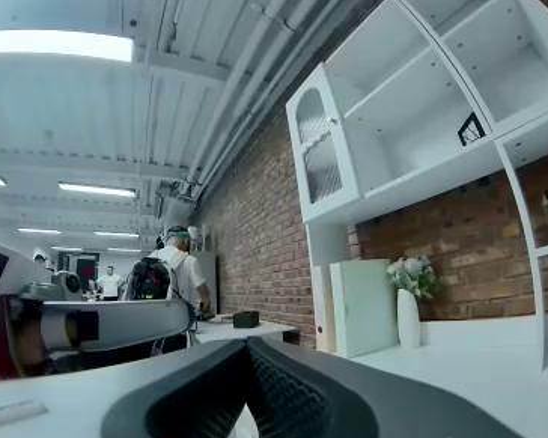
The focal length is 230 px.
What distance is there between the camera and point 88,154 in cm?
282.7

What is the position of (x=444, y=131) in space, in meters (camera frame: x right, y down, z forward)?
(0.609, -0.312, 0.701)

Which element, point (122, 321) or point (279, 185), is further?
point (279, 185)

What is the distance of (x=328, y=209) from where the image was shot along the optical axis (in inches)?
33.17

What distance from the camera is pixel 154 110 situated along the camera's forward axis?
93.52 inches

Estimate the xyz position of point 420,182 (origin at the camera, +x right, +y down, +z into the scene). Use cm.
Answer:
(44.0, -11.1, 63.2)

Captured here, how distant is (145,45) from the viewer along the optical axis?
1.545 meters

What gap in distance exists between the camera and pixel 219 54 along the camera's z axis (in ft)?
5.960

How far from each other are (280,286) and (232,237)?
45.32 inches

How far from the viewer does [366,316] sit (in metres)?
0.728

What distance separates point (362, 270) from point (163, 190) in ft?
13.591

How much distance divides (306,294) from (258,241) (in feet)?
2.556

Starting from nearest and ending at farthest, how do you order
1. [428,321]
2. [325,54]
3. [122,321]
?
[122,321], [428,321], [325,54]

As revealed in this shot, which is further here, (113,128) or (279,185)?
(113,128)

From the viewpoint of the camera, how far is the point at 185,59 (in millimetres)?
1753

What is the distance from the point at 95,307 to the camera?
113 mm

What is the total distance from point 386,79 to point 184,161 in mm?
3307

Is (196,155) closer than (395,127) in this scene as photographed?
No

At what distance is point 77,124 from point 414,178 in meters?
3.514

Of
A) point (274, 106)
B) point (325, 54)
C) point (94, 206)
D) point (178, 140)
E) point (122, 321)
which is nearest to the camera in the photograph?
point (122, 321)

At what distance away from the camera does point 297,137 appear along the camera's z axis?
1.058 m

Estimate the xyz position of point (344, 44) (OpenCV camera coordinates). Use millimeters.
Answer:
(305, -729, 824)

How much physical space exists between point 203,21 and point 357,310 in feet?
7.277
